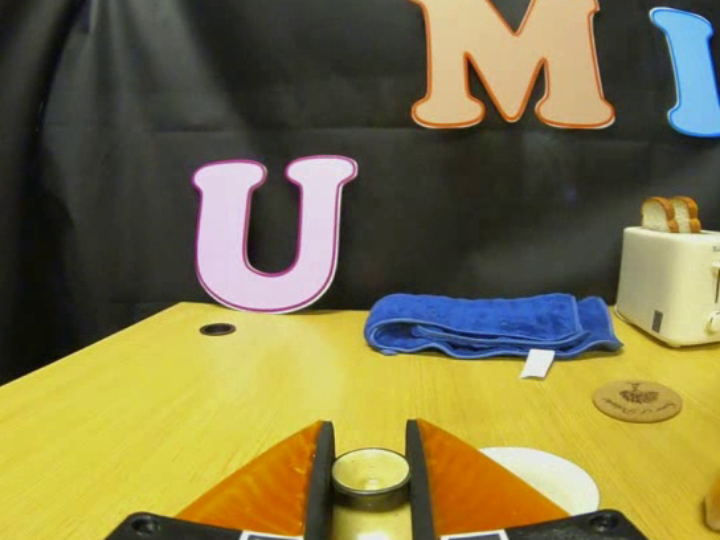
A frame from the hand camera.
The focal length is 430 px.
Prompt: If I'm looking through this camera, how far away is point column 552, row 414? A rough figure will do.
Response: Estimated at 34 centimeters.

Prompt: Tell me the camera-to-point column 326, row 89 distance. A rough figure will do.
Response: Point column 326, row 89 sits about 65 centimeters away.

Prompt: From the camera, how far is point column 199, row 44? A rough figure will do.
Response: Its depth is about 66 centimeters.

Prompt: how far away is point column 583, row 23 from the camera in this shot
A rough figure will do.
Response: The depth is 54 centimeters.

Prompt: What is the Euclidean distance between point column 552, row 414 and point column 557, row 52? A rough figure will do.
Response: About 62 centimeters, straight-line.

